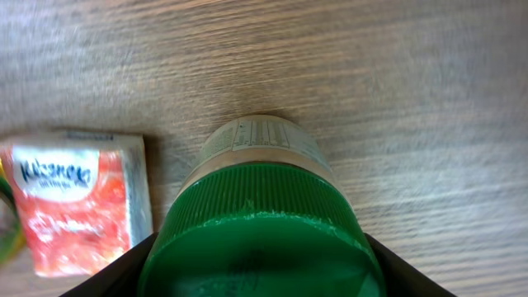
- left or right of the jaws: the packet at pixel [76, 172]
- Looks like left.
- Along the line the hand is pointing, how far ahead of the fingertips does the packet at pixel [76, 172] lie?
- Estimated 27mm.
